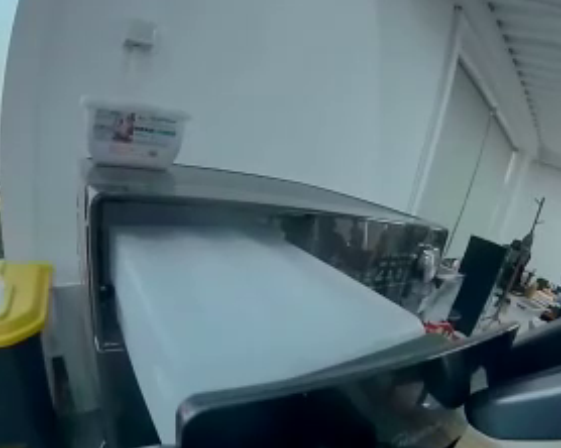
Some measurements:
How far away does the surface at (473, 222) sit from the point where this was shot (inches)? Looks like 153.1 inches.
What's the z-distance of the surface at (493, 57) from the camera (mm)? The camera is 2515 millimeters from the surface at (493, 57).
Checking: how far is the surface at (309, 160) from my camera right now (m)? About 1.446 meters.
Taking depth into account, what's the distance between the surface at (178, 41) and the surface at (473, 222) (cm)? 422.2 centimeters or so.
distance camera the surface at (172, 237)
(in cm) Approximately 23.1 centimeters.
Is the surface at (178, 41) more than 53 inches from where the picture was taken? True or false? false
